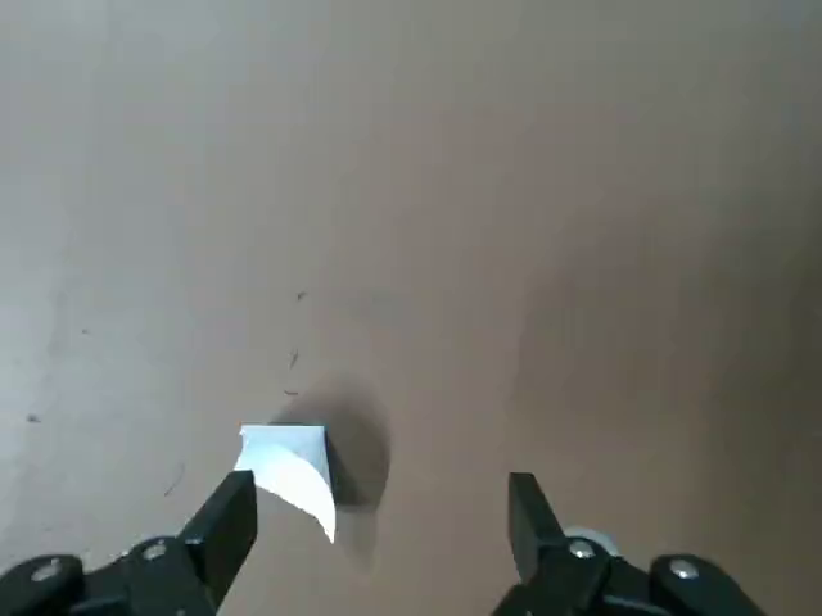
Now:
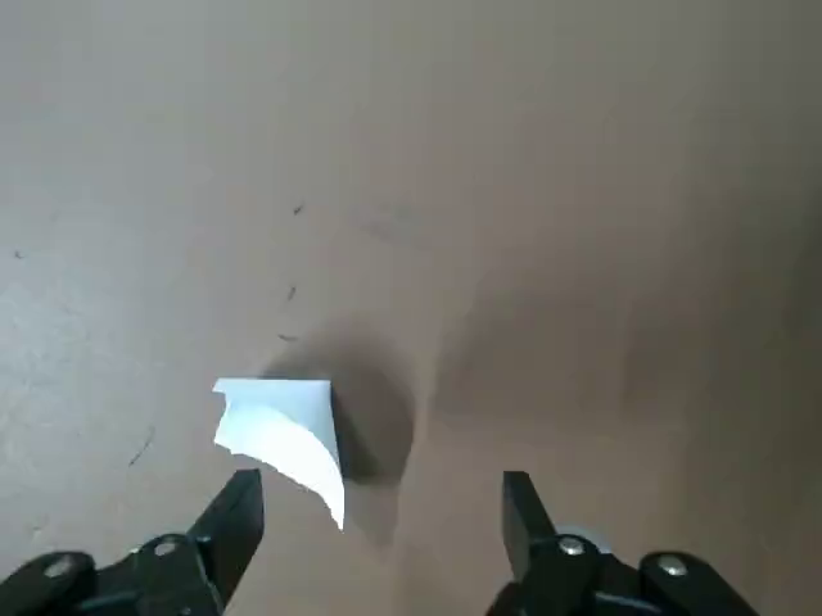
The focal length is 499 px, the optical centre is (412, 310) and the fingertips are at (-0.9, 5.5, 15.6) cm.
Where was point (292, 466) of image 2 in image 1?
[294, 495]
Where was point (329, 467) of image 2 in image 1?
[324, 494]
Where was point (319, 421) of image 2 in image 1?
[317, 457]
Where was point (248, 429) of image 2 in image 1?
[263, 462]
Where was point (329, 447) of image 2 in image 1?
[325, 478]
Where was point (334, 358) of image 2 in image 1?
[327, 409]
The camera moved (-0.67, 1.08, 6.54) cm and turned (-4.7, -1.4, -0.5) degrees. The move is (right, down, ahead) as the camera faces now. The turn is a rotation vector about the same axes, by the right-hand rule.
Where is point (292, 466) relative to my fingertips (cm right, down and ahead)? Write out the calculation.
Same point in image 1: (294, 495)
Lens distortion: small
Corrected for the turn = (294, 495) rotated by (4.7, 1.4, 0.5) degrees = (308, 448)
Disparity in y = 448 - 466 = -18 px
Pixels from centre = 448 - 310 = 138 px
Depth = (focal length * move down - pixels from centre * move ahead) / disparity = (499 * 1.08 - 138 * 6.54) / (-18) = (538.92 - 902.52) / (-18) = -363.6 / (-18) = 20.2 cm
Right of the camera = (x - centre x) * depth / focal length = (292 - 412) * 20.2 / 499 = -4.9 cm
Down from the camera = (y - centre y) * depth / focal length = (466 - 310) * 20.2 / 499 = 6.3 cm
From the fingertips = (right, down, depth) - fingertips = (-4.9, 6.3, 20.2) - (-0.9, 5.5, 15.6) = (-4.0, 0.8, 4.6) cm
Would the fingertips close on that exact spot? no
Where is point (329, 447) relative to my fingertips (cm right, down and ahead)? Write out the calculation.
Same point in image 1: (325, 478)
Lens distortion: small, but there's too little parallax to triangulate reliably
Depth by eye ≈ 19.2 cm
Right of the camera = (x - centre x) * depth / focal length = (329 - 412) * 19.2 / 499 = -3.2 cm
Down from the camera = (y - centre y) * depth / focal length = (447 - 310) * 19.2 / 499 = 5.3 cm
From the fingertips = (right, down, depth) - fingertips = (-3.2, 5.3, 19.2) - (-0.9, 5.5, 15.6) = (-2.3, -0.2, 3.6) cm
Would the fingertips close on that exact spot? no
